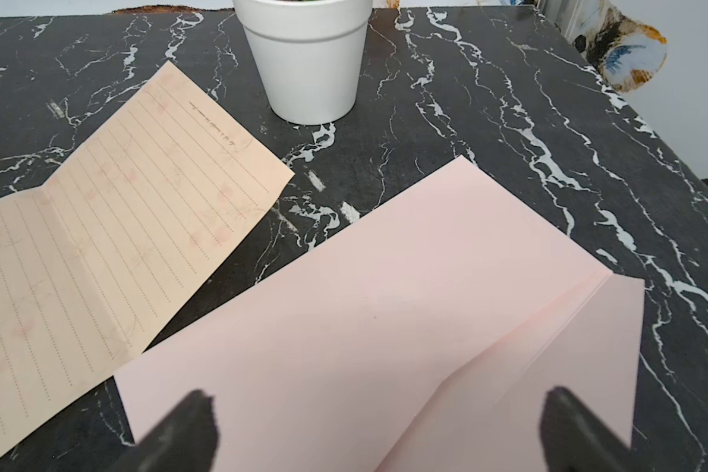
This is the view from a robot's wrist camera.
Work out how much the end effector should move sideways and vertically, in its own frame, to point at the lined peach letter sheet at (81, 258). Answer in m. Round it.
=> The gripper should go 0.16 m left and 0.04 m down.
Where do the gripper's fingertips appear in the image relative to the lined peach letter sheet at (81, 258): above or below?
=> The gripper's fingertips appear below the lined peach letter sheet at (81, 258) in the image.
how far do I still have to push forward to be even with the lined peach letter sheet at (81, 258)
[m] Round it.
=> Approximately 0.10 m.
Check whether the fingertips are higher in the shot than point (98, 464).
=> Yes.
